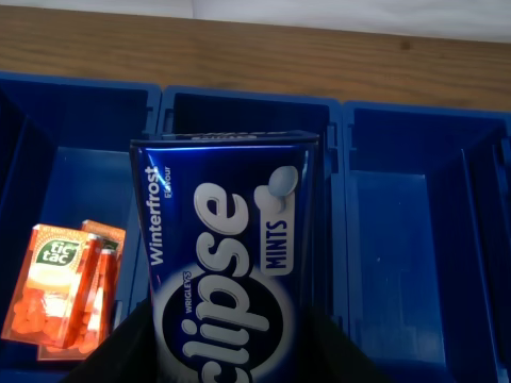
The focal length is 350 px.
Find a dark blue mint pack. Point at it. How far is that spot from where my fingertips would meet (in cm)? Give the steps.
Where the fingertips would meet: at (238, 302), depth ≈ 9.9 cm
Dark blue mint pack: at (226, 245), depth ≈ 7.0 cm
Forward = object depth - fingertip depth = 7.0 - 9.9 = -2.9 cm
Right of the fingertips ≈ -0.3 cm
Down from the fingertips ≈ -2.0 cm
Distance = √(forward² + right² + down²) = √((-2.9)² + (-0.3)² + (-2.0)²) = 3.5 cm
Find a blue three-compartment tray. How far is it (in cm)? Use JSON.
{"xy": [250, 98], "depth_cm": 19.3}
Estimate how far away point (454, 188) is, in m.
0.233
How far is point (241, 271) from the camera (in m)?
0.071
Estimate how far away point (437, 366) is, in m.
0.225
